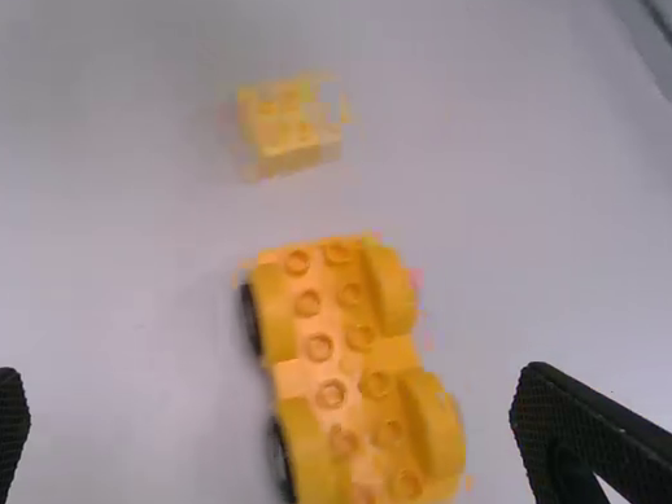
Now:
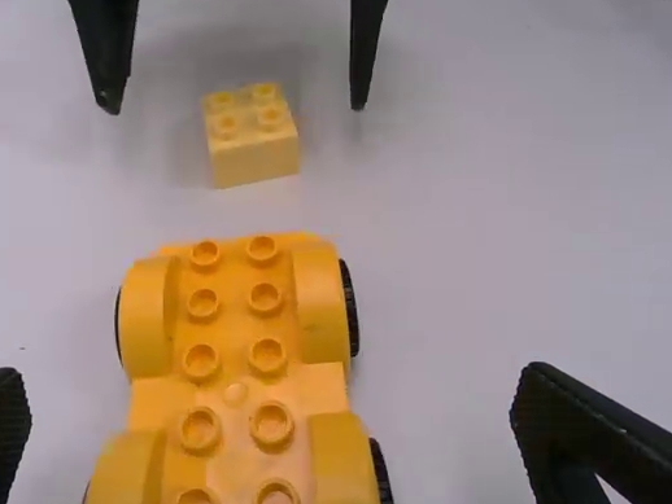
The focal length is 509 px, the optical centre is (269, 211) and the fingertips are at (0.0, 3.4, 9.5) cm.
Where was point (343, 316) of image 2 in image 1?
[409, 303]
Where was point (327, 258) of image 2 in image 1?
[392, 260]
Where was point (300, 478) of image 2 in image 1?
[400, 415]
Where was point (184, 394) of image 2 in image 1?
[313, 369]
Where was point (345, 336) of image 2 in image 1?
[412, 316]
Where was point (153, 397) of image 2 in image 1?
[292, 373]
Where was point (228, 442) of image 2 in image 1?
[350, 398]
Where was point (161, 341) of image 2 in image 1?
[290, 333]
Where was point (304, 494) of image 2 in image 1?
[405, 425]
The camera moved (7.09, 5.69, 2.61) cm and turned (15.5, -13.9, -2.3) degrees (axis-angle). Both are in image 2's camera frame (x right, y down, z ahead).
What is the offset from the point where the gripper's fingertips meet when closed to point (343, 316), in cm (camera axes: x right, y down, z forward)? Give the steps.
Match in image 1: (409, 303)
Lens distortion: small
Without the rotation = (409, 303) rotated by (-15.5, 13.9, 2.3) degrees = (570, 487)
Disparity in x = 570 - 343 = 227 px
Pixels from centre = 570 - 269 = 301 px
Depth = (focal length * move right - pixels from centre * move ahead) / disparity = (509 * 7.09 - 301 * 2.61) / 227 = (3608.81 - 785.61) / 227 = 2823.2 / 227 = 12.4 cm
Right of the camera = (x - centre x) * depth / focal length = (343 - 269) * 12.4 / 509 = 1.8 cm
Down from the camera = (y - centre y) * depth / focal length = (316 - 211) * 12.4 / 509 = 2.6 cm
From the fingertips = (right, down, depth) - fingertips = (1.8, 2.6, 12.4) - (0.0, 3.4, 9.5) = (1.8, -0.8, 2.9) cm
Between the fingers? no
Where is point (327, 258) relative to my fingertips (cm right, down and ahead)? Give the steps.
Match in image 1: (392, 260)
Lens distortion: small
Without the rotation = (392, 260) rotated by (-15.5, 13.9, 2.3) degrees = (544, 429)
Disparity in x = 544 - 327 = 217 px
Pixels from centre = 544 - 269 = 275 px
Depth = (focal length * move right - pixels from centre * move ahead) / disparity = (509 * 7.09 - 275 * 2.61) / 217 = (3608.81 - 717.75) / 217 = 2891.06 / 217 = 13.3 cm
Right of the camera = (x - centre x) * depth / focal length = (327 - 269) * 13.3 / 509 = 1.5 cm
Down from the camera = (y - centre y) * depth / focal length = (258 - 211) * 13.3 / 509 = 1.2 cm
From the fingertips = (right, down, depth) - fingertips = (1.5, 1.2, 13.3) - (0.0, 3.4, 9.5) = (1.5, -2.2, 3.8) cm
Between the fingers? no
